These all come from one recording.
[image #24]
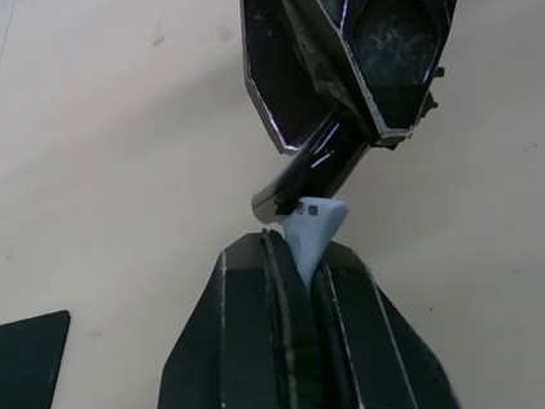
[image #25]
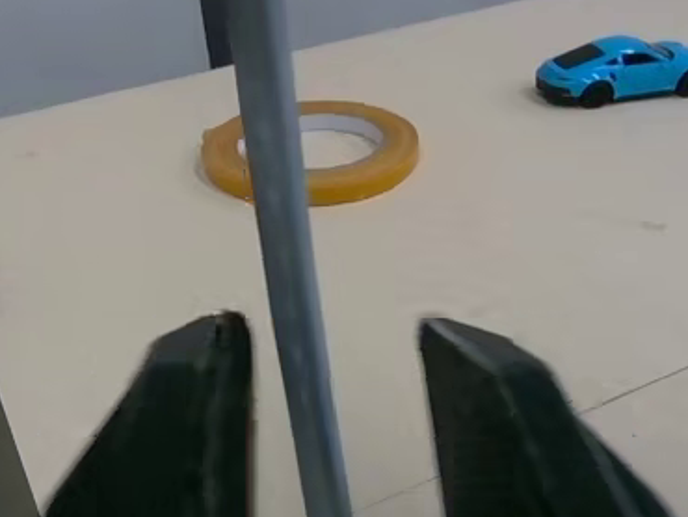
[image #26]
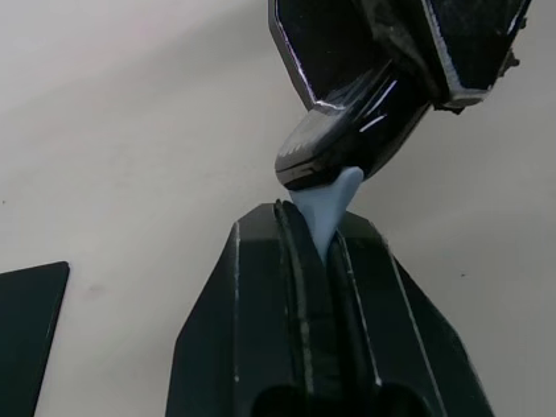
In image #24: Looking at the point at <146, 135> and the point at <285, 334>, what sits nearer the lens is the point at <285, 334>.
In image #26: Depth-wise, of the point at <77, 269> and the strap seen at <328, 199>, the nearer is the strap seen at <328, 199>.
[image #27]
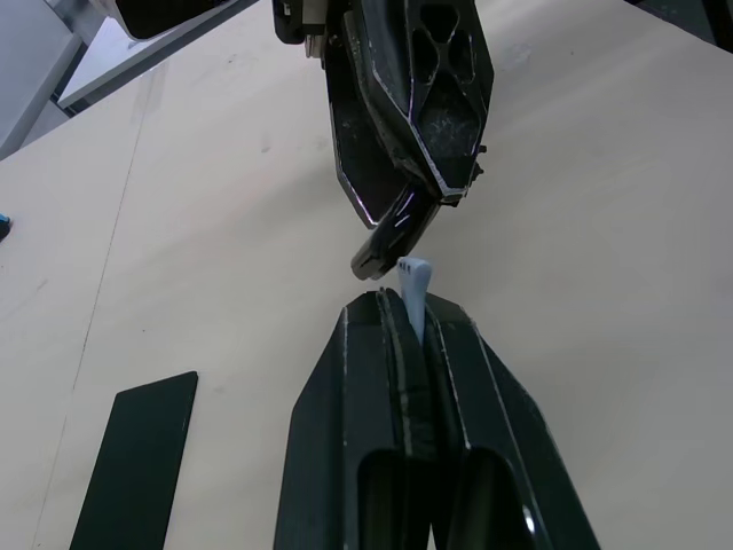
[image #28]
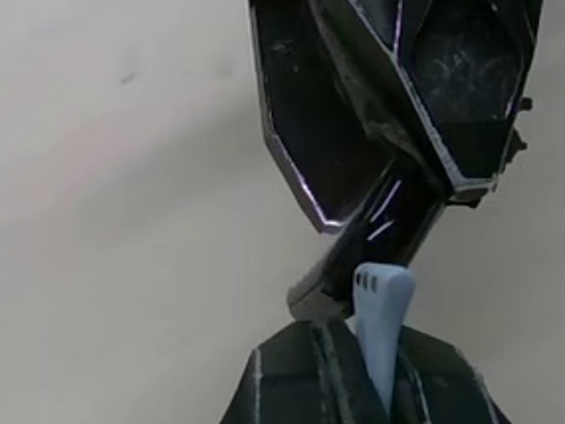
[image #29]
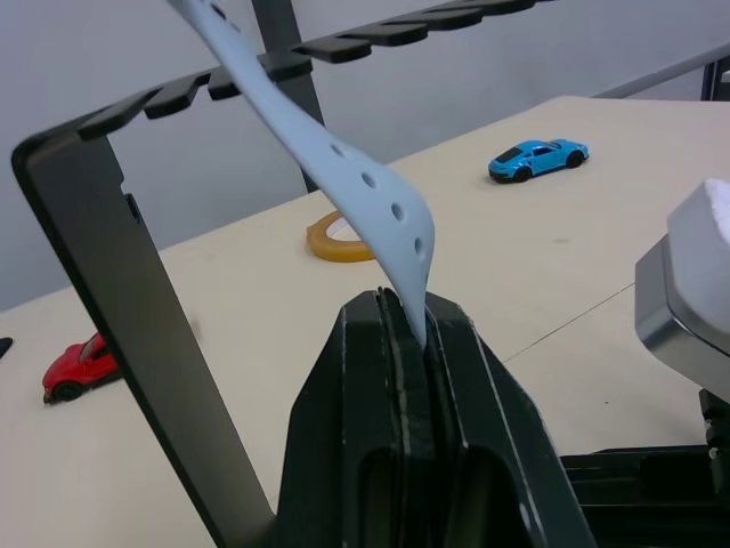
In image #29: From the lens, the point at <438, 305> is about 0.077 m away.
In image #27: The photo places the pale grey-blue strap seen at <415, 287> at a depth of 0.081 m.
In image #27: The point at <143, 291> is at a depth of 0.300 m.
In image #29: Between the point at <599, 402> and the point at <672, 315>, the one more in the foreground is the point at <672, 315>.
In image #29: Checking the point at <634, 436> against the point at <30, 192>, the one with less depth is the point at <30, 192>.
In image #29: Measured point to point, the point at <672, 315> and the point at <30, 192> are 0.112 m apart.
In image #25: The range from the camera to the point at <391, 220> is 0.344 m.
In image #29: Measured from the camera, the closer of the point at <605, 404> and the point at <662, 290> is the point at <662, 290>.
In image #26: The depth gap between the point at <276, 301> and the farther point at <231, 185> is 0.137 m.
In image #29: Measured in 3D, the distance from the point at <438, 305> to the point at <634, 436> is 0.162 m.
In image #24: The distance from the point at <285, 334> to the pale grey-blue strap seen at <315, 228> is 0.019 m.
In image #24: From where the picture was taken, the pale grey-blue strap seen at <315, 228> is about 0.079 m away.
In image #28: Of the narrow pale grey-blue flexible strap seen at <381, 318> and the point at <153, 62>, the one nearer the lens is the narrow pale grey-blue flexible strap seen at <381, 318>.
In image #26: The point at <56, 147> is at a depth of 0.258 m.
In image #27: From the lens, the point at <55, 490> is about 0.226 m away.
